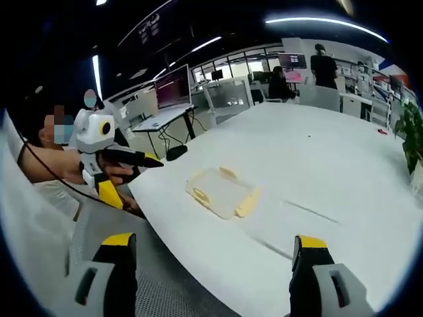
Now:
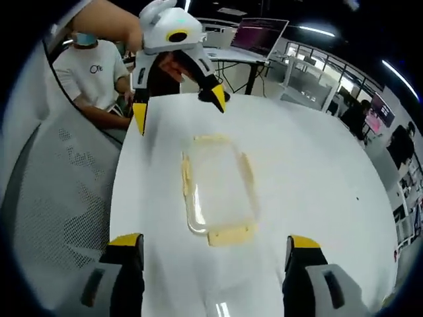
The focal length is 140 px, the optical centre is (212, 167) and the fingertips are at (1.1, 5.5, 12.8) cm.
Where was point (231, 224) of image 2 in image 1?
[242, 199]
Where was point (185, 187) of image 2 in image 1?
[204, 203]
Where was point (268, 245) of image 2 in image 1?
[270, 195]
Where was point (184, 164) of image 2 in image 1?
[193, 193]
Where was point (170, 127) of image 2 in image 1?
[162, 187]
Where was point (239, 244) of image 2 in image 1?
[255, 205]
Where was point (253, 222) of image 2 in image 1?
[251, 191]
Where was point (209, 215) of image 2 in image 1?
[227, 205]
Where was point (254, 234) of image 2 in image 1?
[258, 195]
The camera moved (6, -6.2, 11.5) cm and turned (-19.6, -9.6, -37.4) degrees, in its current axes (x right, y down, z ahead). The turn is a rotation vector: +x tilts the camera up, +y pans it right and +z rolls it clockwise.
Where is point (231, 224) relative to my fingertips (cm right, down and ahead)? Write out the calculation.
Match in image 1: (242, 199)
Lens distortion: small
With the camera's turn undone = (242, 199) rotated by (19.6, 9.6, 37.4) degrees = (253, 173)
Disparity in y = 173 − 224 = -51 px
Pixels from centre = 173 − 167 = 6 px
Depth = (focal length × move down − pixels from centre × move ahead) / disparity = (140 × (-6.2) − 6 × 11.5) / (-51) = (-868 − 69) / (-51) = -937 / (-51) = 18.4 cm
Right of the camera ≈ 2.8 cm
Down from the camera ≈ 8.1 cm
From the fingertips = (right, down, depth) − fingertips = (2.8, 8.1, 18.4) − (1.1, 5.5, 12.8) = (1.7, 2.6, 5.6) cm
Is that point where the fingertips would close? no
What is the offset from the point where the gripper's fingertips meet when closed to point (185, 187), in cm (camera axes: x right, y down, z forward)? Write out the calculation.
Match in image 1: (204, 203)
Lens distortion: small
With the camera's turn undone = (204, 203) rotated by (19.6, 9.6, 37.4) degrees = (221, 153)
Disparity in x = 221 − 185 = 36 px
Pixels from centre = 221 − 212 = 9 px
Depth = (focal length × move right − pixels from centre × move ahead) / disparity = (140 × 6 − 9 × 11.5) / 36 = (840 − 103.5) / 36 = 736.5 / 36 = 20.5 cm
Right of the camera = (x − centre x) × depth / focal length = (185 − 212) × 20.5 / 140 = -4.0 cm
Down from the camera = (y − centre y) × depth / focal length = (187 − 167) × 20.5 / 140 = 2.9 cm
From the fingertips = (right, down, depth) − fingertips = (-4.0, 2.9, 20.5) − (1.1, 5.5, 12.8) = (-5.1, -2.6, 7.7) cm
Is that point where the fingertips would close? no
